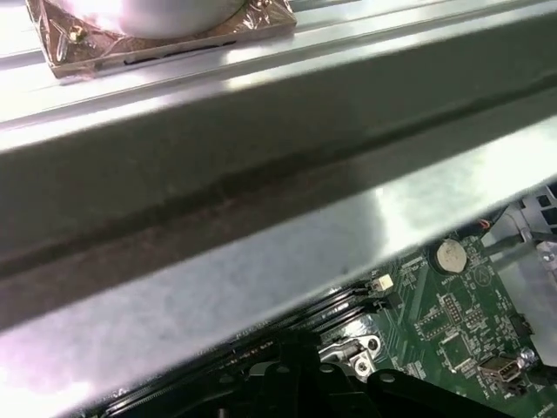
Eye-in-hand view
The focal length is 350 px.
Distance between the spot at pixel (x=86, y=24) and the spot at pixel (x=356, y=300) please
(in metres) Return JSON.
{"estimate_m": 0.220}
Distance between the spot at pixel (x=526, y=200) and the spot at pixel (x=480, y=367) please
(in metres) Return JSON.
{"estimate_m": 0.126}
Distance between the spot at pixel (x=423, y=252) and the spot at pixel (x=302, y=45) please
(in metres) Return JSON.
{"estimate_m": 0.160}
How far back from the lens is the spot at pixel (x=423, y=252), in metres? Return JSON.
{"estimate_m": 0.200}
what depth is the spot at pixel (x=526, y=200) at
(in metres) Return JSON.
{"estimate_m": 0.244}
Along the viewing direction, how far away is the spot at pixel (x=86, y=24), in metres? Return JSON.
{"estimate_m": 0.202}
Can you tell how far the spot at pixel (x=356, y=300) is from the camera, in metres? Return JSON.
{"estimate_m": 0.177}
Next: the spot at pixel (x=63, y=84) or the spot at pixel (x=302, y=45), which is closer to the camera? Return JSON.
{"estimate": "spot at pixel (x=63, y=84)"}
